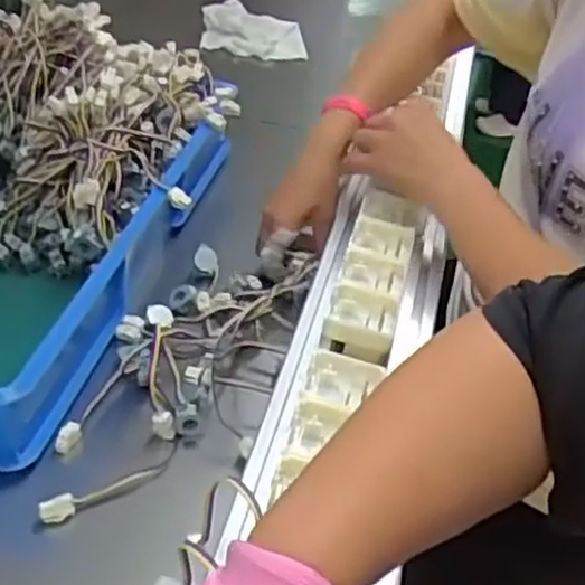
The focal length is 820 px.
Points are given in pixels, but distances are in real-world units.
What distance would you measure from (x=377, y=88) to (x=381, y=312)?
1.370 ft

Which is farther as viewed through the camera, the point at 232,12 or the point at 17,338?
the point at 232,12

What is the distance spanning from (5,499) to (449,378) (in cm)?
45.7

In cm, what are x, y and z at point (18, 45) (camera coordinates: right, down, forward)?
(-32.9, -29.8, 99.0)

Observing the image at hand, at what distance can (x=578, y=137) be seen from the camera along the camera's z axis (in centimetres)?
67.0

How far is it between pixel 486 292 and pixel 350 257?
130mm

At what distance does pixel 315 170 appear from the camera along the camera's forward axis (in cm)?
88.1

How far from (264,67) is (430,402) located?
1.16 m

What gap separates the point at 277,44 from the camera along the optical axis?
1.46 meters

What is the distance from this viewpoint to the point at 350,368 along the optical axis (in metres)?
0.57

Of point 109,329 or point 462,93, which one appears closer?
point 109,329

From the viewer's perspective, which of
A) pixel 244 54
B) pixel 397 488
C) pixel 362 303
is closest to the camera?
pixel 397 488

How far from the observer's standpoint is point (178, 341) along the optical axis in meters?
0.76

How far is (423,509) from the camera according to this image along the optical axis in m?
0.32

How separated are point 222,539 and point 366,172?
15.50 inches

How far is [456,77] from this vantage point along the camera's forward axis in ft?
3.37

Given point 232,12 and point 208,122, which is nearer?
point 208,122

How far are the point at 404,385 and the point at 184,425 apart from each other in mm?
374

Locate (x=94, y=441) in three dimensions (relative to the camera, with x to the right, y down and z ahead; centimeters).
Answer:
(-17.2, 12.9, 72.5)

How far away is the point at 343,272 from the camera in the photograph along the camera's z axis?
2.247 ft

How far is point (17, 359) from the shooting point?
0.83 meters

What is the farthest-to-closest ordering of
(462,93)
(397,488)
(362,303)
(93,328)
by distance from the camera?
(462,93)
(93,328)
(362,303)
(397,488)

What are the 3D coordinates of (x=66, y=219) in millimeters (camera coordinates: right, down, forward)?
(-233, -75, 854)
